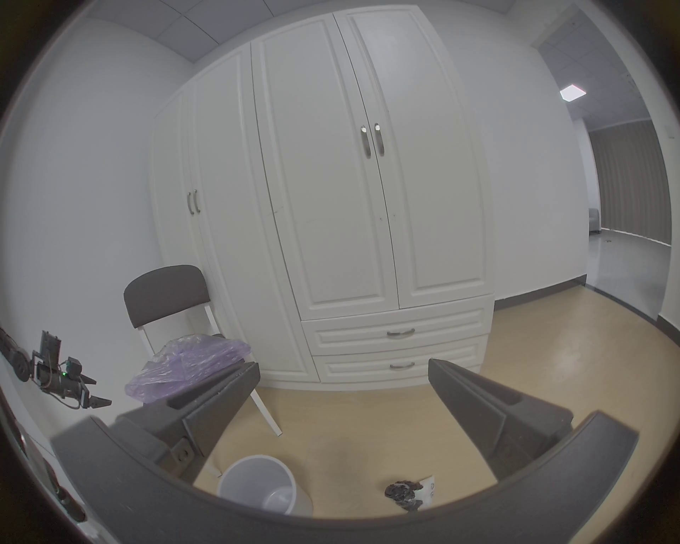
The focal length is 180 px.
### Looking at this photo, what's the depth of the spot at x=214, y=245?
28.0 in

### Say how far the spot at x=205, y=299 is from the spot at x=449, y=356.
44.8 in

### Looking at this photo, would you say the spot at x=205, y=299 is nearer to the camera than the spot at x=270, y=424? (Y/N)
N

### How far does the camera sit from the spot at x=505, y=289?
43.4 in

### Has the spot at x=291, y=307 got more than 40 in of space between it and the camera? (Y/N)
N

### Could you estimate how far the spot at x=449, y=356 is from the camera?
27.2 in

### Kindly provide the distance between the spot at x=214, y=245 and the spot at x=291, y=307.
17.4 in

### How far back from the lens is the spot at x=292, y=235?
25.6 in

